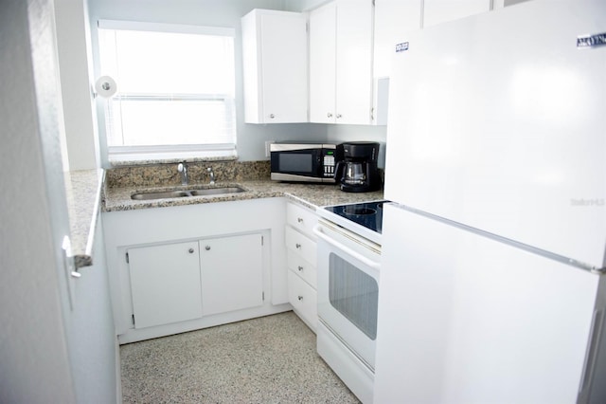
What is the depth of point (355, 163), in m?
2.744
